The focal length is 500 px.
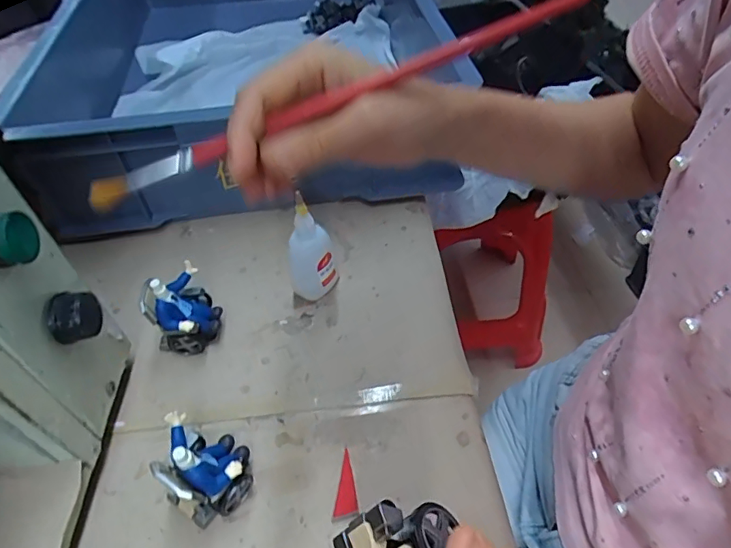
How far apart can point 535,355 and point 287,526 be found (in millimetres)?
993

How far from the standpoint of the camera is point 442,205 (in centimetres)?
68.9

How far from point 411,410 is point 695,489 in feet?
0.562

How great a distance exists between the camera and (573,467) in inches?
14.19

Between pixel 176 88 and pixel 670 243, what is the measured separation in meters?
0.615

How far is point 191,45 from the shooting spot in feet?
2.234

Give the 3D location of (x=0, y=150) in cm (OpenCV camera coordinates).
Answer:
(-30.2, -10.2, 42.3)

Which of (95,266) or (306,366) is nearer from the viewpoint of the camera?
(306,366)

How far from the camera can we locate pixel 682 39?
0.263 metres

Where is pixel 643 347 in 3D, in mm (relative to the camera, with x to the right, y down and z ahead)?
(146, 38, 262)

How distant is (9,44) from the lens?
77.8cm

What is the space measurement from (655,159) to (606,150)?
52 millimetres

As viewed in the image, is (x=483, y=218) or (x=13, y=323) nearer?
(x=13, y=323)

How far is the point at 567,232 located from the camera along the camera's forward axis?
1458mm

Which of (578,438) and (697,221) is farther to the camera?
(578,438)

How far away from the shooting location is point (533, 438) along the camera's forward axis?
18.19 inches

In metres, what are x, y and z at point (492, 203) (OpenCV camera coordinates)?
(0.181, -0.101, 0.709)

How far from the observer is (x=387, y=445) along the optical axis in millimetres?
345

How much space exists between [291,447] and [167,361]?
131 mm

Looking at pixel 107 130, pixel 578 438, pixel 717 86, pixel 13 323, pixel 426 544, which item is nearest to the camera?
pixel 426 544

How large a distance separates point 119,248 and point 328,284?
0.221 metres

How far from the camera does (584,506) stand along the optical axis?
343 mm

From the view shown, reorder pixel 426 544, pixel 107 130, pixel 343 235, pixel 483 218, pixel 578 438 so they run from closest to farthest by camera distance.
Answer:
1. pixel 426 544
2. pixel 578 438
3. pixel 107 130
4. pixel 343 235
5. pixel 483 218
